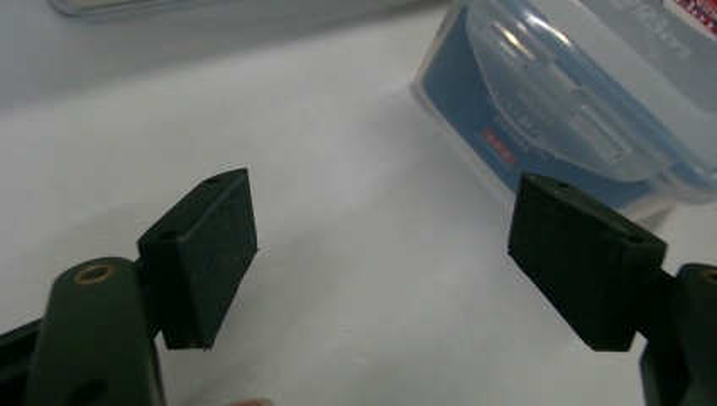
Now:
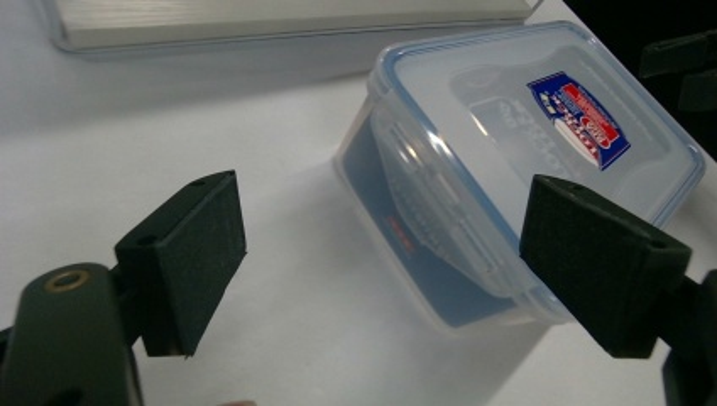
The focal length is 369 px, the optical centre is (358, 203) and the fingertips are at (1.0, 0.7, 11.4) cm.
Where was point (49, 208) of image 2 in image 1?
[62, 178]
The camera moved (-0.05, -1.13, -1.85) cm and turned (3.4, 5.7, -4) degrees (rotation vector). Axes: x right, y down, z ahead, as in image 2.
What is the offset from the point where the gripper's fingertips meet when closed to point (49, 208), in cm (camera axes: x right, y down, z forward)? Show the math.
Match in image 1: (62, 178)
Lens distortion: small
With the camera's turn undone = (62, 178) rotated by (-3.4, -5.7, 4) degrees = (0, 175)
Disparity in x = 0 - 49 = -49 px
Pixels from centre = 0 - 358 = -358 px
Depth = (focal length × move right - pixels from centre × move ahead) / disparity = (369 × (-0.05) - (-358) × (-1.85)) / (-49) = (-18.45 - 662.3) / (-49) = -680.75 / (-49) = 13.9 cm
Right of the camera ≈ -11.8 cm
Down from the camera ≈ 0.2 cm
From the fingertips = (right, down, depth) - fingertips = (-11.8, 0.2, 13.9) - (1.0, 0.7, 11.4) = (-12.8, -0.5, 2.5) cm
Between the fingers? no
